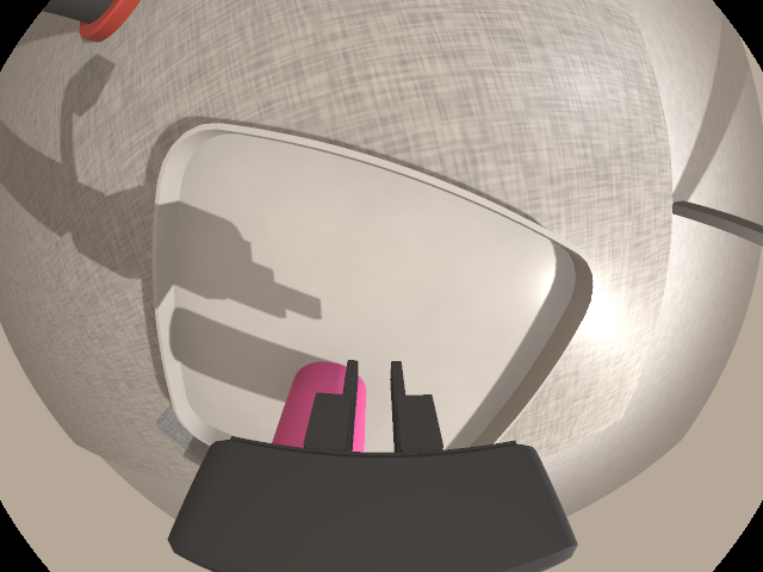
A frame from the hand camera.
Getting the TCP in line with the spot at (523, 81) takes four inches to the right and seven inches up.
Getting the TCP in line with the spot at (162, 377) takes eight inches to the left and three inches down.
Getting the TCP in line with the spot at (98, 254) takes ten inches to the left and three inches up.
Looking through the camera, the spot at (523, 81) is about five inches away.
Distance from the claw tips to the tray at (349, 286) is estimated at two inches.
